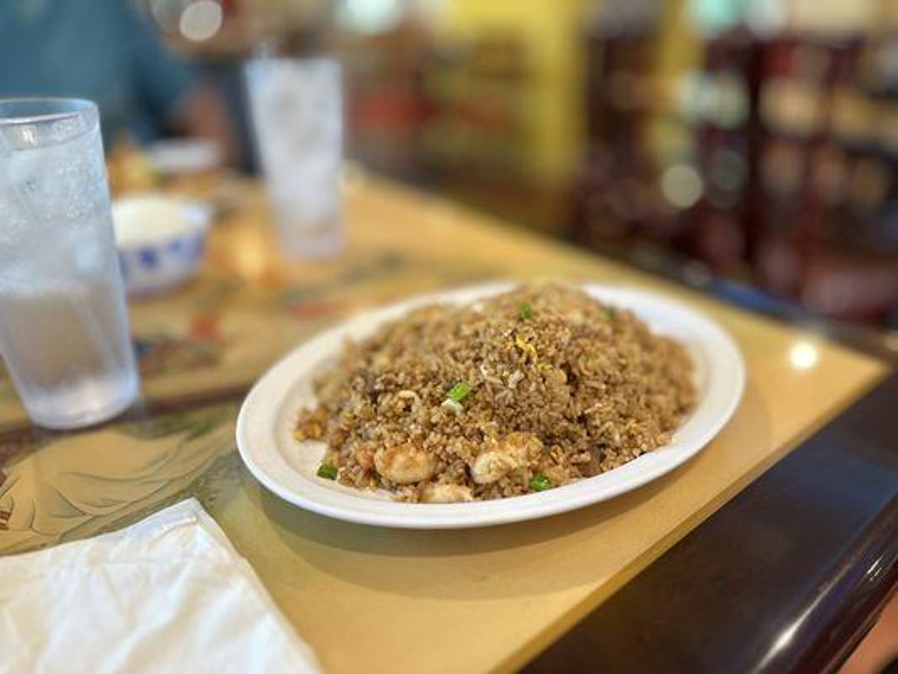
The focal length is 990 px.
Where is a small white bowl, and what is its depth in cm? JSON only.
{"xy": [159, 241], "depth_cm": 75.9}
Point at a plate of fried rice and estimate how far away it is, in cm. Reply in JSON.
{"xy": [491, 403], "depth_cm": 50.5}
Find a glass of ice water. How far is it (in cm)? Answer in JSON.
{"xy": [300, 149], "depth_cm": 82.2}
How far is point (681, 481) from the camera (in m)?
0.517
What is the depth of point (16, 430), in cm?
58.4
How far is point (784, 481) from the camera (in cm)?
51.5
